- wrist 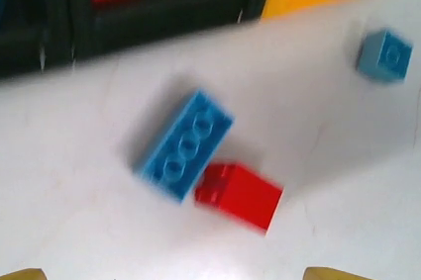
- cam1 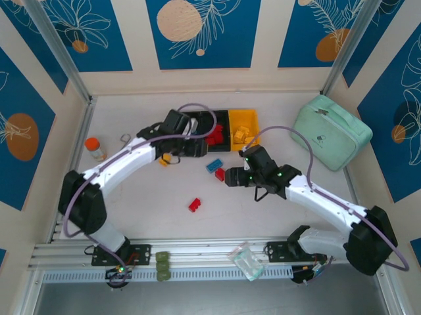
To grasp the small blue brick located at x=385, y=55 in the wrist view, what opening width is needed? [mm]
38
